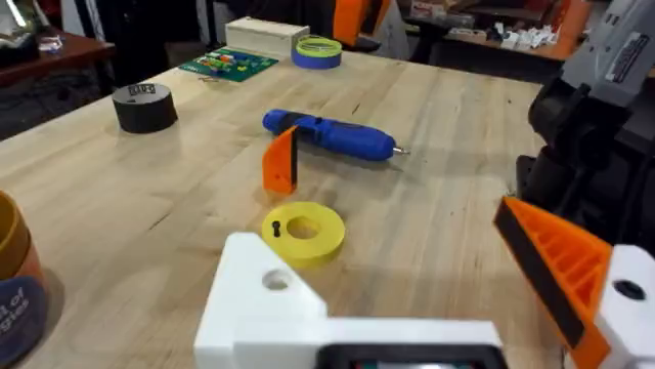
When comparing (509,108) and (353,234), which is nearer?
(353,234)

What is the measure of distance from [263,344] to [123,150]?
1.716ft

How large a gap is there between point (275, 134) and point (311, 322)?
1.678 ft

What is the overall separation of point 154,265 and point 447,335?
0.334 metres

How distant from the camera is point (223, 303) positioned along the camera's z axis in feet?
0.396

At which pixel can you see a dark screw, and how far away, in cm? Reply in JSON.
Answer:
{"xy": [275, 228], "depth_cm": 38.3}

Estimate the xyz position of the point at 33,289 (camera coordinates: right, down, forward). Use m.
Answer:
(-0.218, 0.076, 0.279)

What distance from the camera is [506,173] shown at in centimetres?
54.0

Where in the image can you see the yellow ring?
(305, 233)

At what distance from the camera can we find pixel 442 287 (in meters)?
0.363

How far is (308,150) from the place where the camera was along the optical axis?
22.20 inches

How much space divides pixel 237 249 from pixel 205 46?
254.0 cm

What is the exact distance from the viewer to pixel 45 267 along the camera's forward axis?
0.358m

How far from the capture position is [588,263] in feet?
0.527

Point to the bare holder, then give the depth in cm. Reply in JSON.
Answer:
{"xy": [261, 297], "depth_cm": 12.3}

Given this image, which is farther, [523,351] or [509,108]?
[509,108]

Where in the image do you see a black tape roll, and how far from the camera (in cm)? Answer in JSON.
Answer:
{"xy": [143, 107], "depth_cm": 55.7}

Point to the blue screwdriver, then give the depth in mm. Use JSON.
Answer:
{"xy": [333, 133], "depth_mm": 535}

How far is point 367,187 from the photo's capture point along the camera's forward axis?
49.5cm

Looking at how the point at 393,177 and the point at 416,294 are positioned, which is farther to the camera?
the point at 393,177

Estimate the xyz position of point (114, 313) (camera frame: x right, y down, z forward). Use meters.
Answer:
(-0.182, 0.108, 0.322)

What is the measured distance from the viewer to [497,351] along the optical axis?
10.9 cm
